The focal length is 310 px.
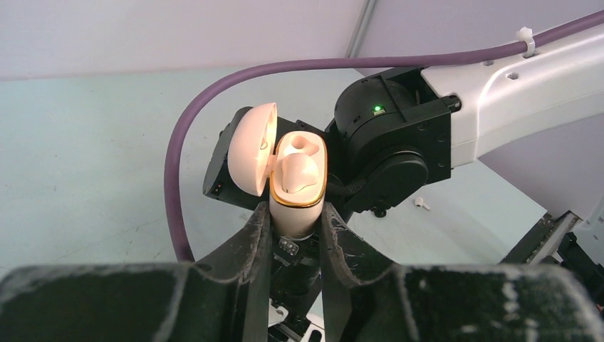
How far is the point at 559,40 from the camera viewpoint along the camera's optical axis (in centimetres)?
18.5

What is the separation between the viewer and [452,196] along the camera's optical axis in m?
0.613

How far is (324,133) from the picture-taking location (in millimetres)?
240

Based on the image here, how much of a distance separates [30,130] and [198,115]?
0.253 meters

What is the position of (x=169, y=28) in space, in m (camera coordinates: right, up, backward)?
(-0.283, 0.300, -0.635)

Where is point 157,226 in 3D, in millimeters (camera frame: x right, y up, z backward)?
(-193, -72, -399)

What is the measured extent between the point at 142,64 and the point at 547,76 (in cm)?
70.5

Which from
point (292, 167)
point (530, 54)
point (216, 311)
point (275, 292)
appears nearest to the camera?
point (216, 311)

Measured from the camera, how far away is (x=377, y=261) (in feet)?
0.262

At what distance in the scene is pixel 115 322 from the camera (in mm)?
31

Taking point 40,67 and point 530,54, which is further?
point 40,67

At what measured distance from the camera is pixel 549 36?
7.28 inches

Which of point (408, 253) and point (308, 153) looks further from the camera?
point (408, 253)

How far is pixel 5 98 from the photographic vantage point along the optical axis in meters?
0.495

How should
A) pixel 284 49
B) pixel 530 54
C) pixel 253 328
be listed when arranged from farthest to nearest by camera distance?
pixel 284 49 → pixel 530 54 → pixel 253 328

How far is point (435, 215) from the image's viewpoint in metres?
0.556

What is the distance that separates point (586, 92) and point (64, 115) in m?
0.653

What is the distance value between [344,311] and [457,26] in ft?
2.859

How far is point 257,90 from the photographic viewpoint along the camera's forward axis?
720 millimetres

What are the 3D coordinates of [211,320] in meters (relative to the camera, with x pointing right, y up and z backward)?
(-0.016, -0.026, -0.052)

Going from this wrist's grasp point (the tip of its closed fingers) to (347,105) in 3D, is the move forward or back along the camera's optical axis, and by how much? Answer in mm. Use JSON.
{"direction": "forward", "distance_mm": 70}

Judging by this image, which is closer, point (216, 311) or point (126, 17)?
point (216, 311)

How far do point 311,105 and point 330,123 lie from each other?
1.631ft

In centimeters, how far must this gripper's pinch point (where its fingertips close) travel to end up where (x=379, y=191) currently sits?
6.9

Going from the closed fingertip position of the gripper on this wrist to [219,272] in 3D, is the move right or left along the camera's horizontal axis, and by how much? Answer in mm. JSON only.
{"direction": "left", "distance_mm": 17}

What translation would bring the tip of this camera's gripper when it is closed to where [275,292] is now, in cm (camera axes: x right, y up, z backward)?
(-2.0, -7.7, -9.1)

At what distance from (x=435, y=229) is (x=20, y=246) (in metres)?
0.577
